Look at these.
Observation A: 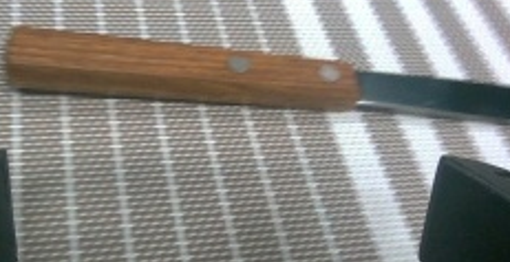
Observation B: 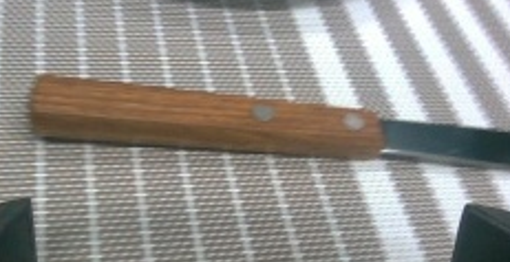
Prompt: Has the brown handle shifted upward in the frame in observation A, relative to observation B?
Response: Yes.

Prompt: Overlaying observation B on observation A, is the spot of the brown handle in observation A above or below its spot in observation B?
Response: Above.

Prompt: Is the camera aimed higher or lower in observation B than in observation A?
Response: Higher.

